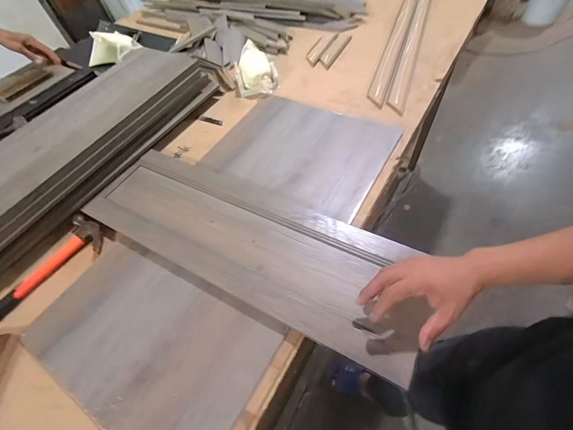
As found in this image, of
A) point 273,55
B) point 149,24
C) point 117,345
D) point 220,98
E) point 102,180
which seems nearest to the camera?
point 117,345

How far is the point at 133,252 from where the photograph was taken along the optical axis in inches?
21.28

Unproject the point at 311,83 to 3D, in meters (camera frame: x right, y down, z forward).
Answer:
(0.068, -0.358, 0.793)

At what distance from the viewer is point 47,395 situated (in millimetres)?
429

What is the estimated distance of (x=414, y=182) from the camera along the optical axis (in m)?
1.60

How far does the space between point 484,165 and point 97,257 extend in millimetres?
1919

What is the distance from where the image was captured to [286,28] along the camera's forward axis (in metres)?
0.97

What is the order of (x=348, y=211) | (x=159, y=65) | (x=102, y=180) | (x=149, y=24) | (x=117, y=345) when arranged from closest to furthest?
(x=117, y=345), (x=348, y=211), (x=102, y=180), (x=159, y=65), (x=149, y=24)

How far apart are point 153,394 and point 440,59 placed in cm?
99.0

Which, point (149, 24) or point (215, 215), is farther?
point (149, 24)

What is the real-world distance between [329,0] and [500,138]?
1390 millimetres

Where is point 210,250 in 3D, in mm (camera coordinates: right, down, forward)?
(-134, 63, 512)

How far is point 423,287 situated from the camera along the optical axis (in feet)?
1.17

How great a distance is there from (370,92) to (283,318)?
0.60 metres

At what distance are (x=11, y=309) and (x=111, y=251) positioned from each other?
17.0 centimetres

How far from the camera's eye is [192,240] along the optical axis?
0.53m

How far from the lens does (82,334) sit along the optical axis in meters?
0.45

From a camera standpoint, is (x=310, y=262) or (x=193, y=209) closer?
(x=310, y=262)

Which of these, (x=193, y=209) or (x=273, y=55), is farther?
(x=273, y=55)

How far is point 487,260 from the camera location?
0.36m

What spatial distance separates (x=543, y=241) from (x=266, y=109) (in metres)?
0.60

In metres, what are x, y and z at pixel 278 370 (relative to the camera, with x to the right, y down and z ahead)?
(-0.011, 0.218, 0.410)

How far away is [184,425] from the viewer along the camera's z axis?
1.227 feet
